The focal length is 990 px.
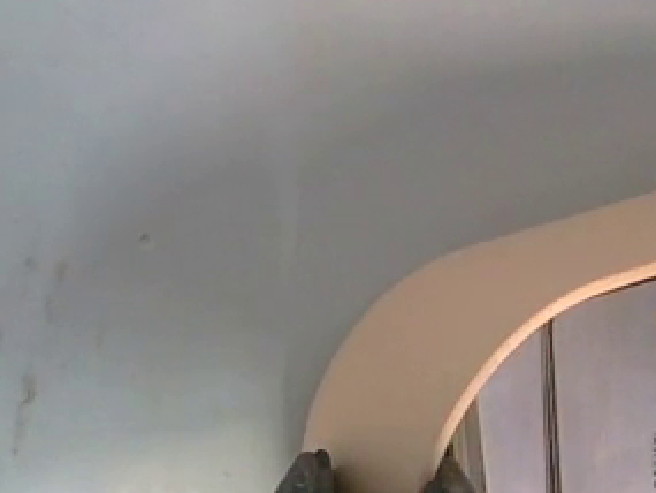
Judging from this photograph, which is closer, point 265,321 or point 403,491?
point 403,491

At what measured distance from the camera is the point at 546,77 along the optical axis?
180 millimetres

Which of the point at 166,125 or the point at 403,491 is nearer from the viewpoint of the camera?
the point at 403,491

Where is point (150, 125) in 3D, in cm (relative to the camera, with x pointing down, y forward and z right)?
(-1.7, 14.9, -2.5)

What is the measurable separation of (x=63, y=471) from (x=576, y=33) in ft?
0.382

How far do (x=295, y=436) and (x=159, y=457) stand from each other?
23 millimetres

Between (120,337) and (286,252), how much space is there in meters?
0.030

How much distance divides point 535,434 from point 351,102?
0.061m

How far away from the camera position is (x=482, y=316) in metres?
0.137

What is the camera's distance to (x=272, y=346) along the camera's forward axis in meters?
0.162

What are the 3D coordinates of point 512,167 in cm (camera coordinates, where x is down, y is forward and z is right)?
(-1.4, 18.0, 3.4)

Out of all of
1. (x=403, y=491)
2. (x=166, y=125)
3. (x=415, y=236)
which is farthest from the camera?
(x=415, y=236)

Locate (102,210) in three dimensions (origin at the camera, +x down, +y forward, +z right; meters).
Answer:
(-0.005, 0.147, -0.032)

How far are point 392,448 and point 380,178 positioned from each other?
0.173 feet

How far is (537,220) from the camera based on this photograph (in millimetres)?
184

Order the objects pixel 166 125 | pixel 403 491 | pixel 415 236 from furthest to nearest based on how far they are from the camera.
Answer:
pixel 415 236 > pixel 166 125 > pixel 403 491

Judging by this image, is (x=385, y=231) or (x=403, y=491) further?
(x=385, y=231)

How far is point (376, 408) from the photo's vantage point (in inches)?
5.43

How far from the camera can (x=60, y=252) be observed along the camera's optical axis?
0.477 ft

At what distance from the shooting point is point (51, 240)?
145mm

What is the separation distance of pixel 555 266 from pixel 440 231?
1.29 inches

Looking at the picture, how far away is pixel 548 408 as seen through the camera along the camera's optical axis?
156mm

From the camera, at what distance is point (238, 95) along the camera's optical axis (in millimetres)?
154
